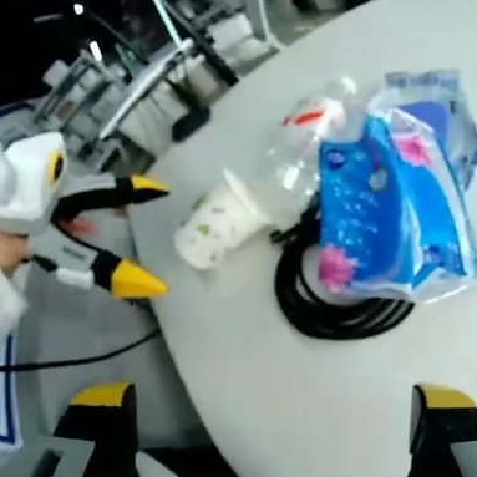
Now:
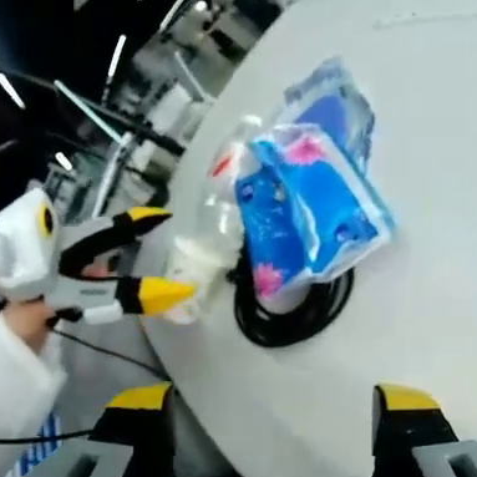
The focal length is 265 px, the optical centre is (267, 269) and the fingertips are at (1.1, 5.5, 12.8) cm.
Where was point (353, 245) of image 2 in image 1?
[443, 274]
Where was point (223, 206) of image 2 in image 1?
[297, 161]
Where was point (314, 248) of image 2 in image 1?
[418, 264]
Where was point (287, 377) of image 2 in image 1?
[319, 372]
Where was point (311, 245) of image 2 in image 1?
[416, 260]
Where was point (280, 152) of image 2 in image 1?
[392, 138]
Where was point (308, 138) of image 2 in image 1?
[417, 137]
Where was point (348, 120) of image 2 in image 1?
[450, 136]
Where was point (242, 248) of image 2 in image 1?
[305, 213]
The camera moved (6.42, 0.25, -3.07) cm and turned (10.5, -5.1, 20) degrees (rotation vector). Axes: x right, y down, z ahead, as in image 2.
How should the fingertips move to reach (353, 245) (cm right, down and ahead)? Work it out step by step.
Same point in image 1: (443, 274)
Lens distortion: too large to triangulate
Depth ≈ 15.3 cm
Right of the camera = (x − centre x) × depth / focal length = (353 − 267) × 15.3 / 265 = 5.0 cm
Down from the camera = (y − centre y) × depth / focal length = (245 − 269) × 15.3 / 265 = -1.4 cm
Offset = (right, down, depth) − fingertips = (5.0, -1.4, 15.3) − (1.1, 5.5, 12.8) = (3.9, -6.9, 2.5) cm
Between the fingers? no
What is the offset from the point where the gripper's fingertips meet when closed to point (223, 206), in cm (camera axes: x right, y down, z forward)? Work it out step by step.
Same point in image 1: (297, 161)
Lens distortion: small
With the camera's turn undone = (297, 161) rotated by (-10.5, 5.1, -20) degrees = (289, 205)
Shift in x = 289 − 223 = 66 px
Pixels from centre = 289 − 267 = 22 px
Depth = (focal length × move right − pixels from centre × move ahead) / shift = (265 × 6.42 − 22 × (-3.07)) / 66 = (1701.3 − (-67.54)) / 66 = 1768.84 / 66 = 26.8 cm
Right of the camera ≈ -4.6 cm
Down from the camera ≈ -6.6 cm
Offset = (right, down, depth) − fingertips = (-4.6, -6.6, 26.8) − (1.1, 5.5, 12.8) = (-5.7, -12.1, 14.0) cm
Between the fingers? no
